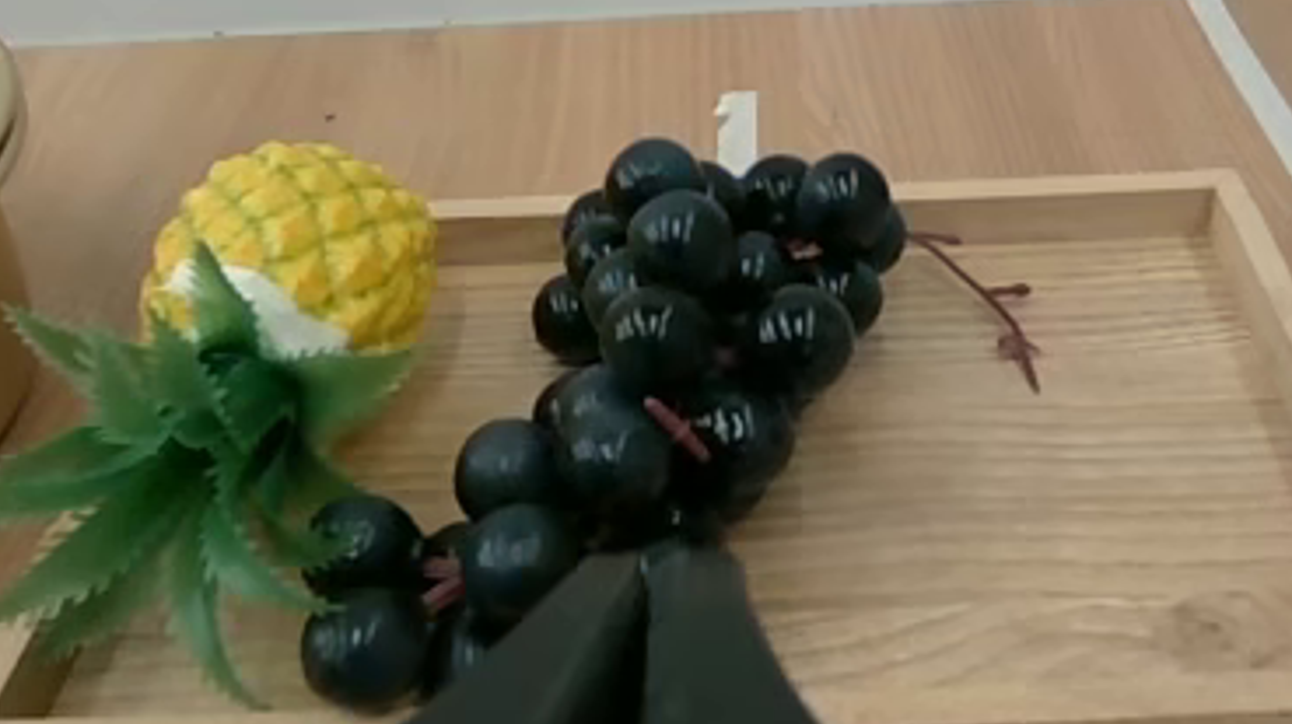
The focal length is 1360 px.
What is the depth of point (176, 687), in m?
0.25
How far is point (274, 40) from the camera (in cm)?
48.0
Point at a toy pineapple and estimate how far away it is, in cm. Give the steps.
Pixel: (285, 292)
Endpoints: (51, 652), (318, 144)
Size in the image = √((318 - 51)² + (652 - 144)²) = 574 px
Real size ≈ 11.2 cm
Distance = focal length × real size / size in the image = 1360 × 11.2 / 574 = 26.5 cm
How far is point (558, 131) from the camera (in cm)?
42.4
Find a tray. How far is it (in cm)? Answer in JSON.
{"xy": [1146, 578], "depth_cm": 26.2}
